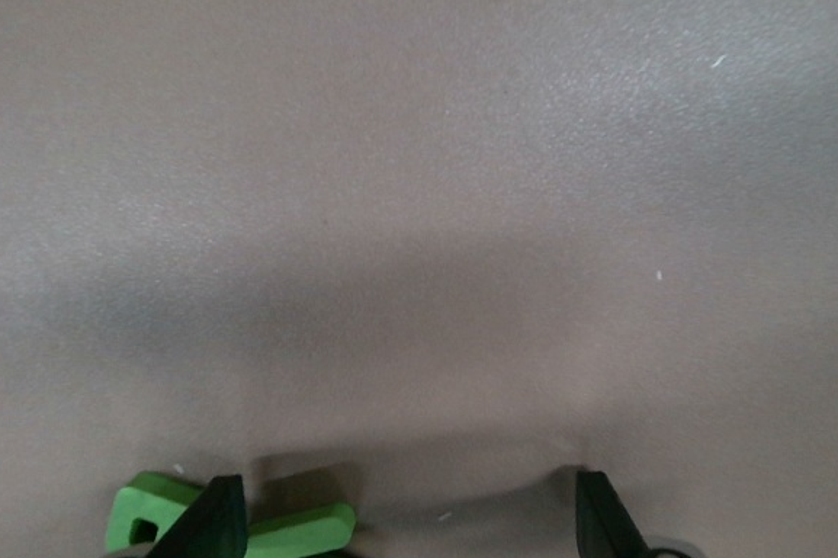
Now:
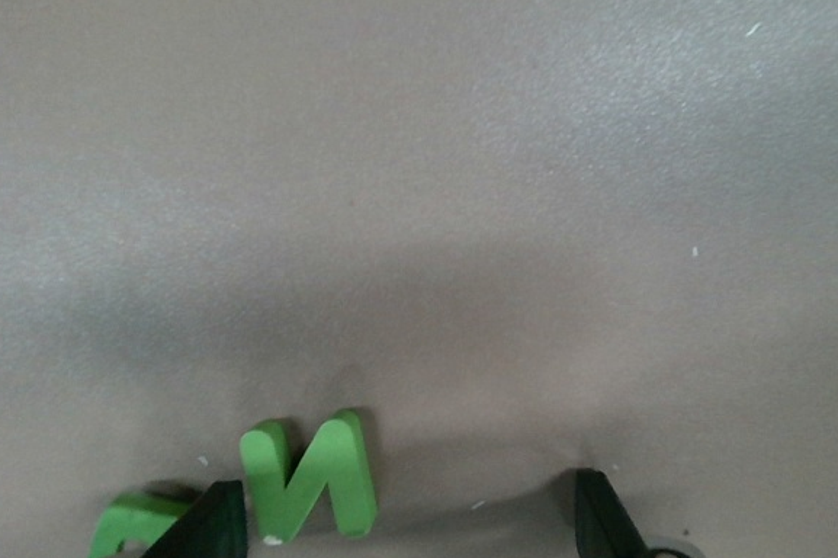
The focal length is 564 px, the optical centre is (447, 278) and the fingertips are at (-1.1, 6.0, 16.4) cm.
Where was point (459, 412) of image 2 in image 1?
[456, 408]
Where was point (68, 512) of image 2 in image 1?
[82, 496]
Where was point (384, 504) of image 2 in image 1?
[383, 496]
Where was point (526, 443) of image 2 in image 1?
[523, 439]
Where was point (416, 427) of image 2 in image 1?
[414, 422]
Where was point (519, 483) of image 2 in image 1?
[516, 477]
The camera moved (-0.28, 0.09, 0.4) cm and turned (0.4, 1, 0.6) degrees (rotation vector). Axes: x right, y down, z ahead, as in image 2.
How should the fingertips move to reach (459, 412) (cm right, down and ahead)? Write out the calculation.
In image 1: (456, 408)
Lens distortion: small
Without the rotation = (456, 408) rotated by (-0.4, -1, -0.6) degrees = (448, 412)
Shift in x = 448 - 459 = -11 px
Pixels from centre = 448 - 447 = 1 px
Depth = (focal length · move right - pixels from centre · move ahead) / shift = (564 · (-0.28) - 1 · 0.4) / (-11) = (-157.92 - 0.4) / (-11) = -158.32 / (-11) = 14.4 cm
Right of the camera = (x - centre x) · depth / focal length = (459 - 447) · 14.4 / 564 = 0.3 cm
Down from the camera = (y - centre y) · depth / focal length = (412 - 278) · 14.4 / 564 = 3.4 cm
From the fingertips = (right, down, depth) - fingertips = (0.3, 3.4, 14.4) - (-1.1, 6.0, 16.4) = (1.4, -2.6, -2.0) cm
Would closing now pinch that exact spot? no
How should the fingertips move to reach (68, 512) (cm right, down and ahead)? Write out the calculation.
In image 1: (82, 496)
Lens distortion: small
Without the rotation = (82, 496) rotated by (-0.4, -1, -0.6) degrees = (69, 507)
Shift in y = 507 - 512 = -5 px, too small to triangulate
Depth by eye ≈ 15.4 cm
Right of the camera ≈ -10.5 cm
Down from the camera ≈ 6.5 cm
From the fingertips = (right, down, depth) - fingertips = (-10.5, 6.5, 15.4) - (-1.1, 6.0, 16.4) = (-9.4, 0.5, -1.0) cm
Would closing now pinch that exact spot? no
